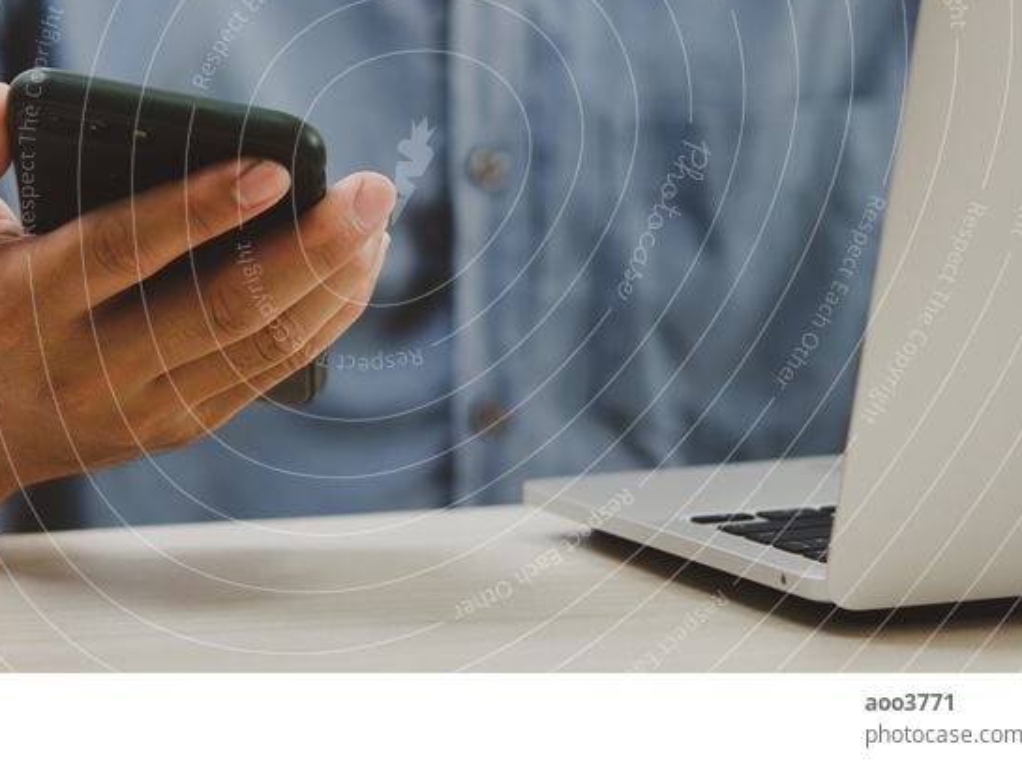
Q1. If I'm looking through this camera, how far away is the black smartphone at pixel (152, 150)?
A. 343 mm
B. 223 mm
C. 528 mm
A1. C. 528 mm

